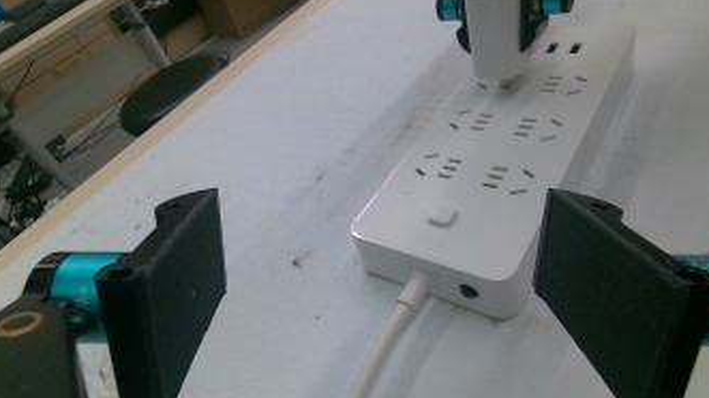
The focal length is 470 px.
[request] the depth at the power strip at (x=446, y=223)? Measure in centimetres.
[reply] Maybe 22.2 centimetres.
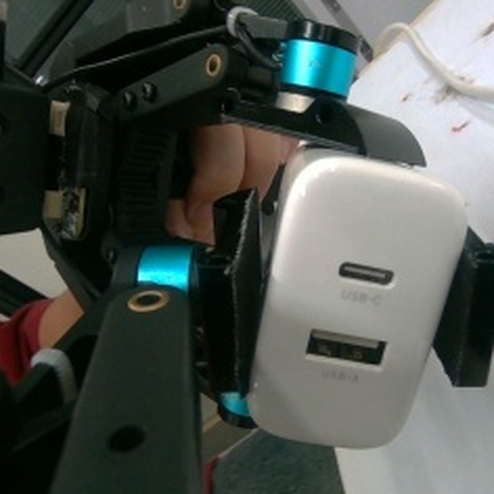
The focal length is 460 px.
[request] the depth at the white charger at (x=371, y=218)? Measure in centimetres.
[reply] Maybe 8.4 centimetres.
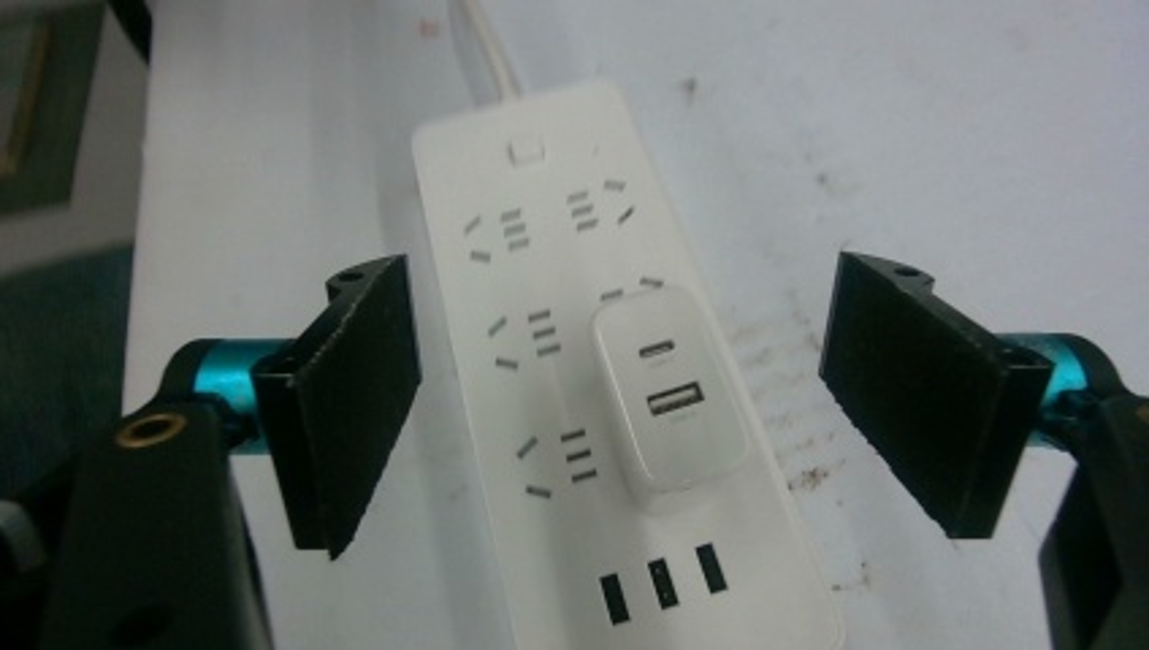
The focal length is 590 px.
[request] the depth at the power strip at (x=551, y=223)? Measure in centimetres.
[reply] Maybe 21.2 centimetres.
